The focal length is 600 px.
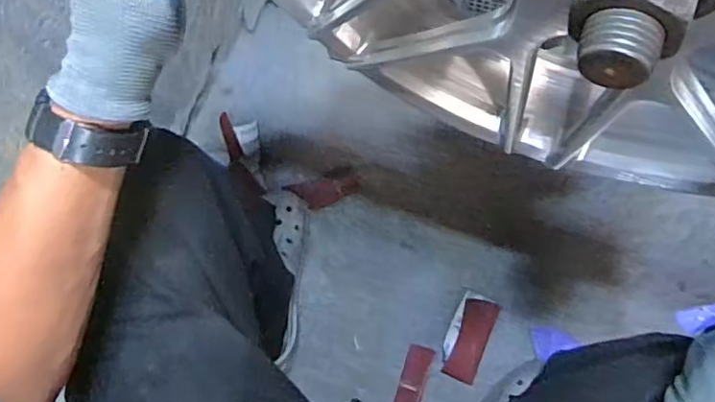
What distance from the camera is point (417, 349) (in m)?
0.868

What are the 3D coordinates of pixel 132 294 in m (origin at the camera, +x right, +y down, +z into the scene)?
(-0.168, 0.069, 0.464)

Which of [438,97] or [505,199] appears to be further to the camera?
[505,199]

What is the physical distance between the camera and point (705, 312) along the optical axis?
14.99 inches

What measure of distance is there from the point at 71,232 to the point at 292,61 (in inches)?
27.62

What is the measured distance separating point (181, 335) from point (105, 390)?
6.6 cm

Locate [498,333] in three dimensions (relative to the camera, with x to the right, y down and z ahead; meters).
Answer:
(0.208, 0.194, 0.886)

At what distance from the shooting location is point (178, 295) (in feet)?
1.576

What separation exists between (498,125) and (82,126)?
339mm

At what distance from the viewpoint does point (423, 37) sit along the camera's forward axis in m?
0.472

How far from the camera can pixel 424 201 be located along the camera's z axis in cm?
100.8

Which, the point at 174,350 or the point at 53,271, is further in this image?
the point at 174,350

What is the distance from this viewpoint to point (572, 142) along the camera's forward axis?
49.8 centimetres

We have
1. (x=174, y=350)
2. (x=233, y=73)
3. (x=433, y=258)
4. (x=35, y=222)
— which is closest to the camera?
(x=35, y=222)

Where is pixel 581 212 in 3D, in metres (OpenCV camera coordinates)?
(0.359, 0.018, 0.948)

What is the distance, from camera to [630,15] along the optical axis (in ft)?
0.874

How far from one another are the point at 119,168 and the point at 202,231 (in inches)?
5.50

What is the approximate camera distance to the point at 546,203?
38.21 inches

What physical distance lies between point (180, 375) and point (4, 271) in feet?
0.598

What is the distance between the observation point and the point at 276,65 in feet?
3.315

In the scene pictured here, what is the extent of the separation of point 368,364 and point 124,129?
62.9 cm

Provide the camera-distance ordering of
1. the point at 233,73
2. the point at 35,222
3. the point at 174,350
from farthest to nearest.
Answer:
1. the point at 233,73
2. the point at 174,350
3. the point at 35,222

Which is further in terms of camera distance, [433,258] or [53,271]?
[433,258]
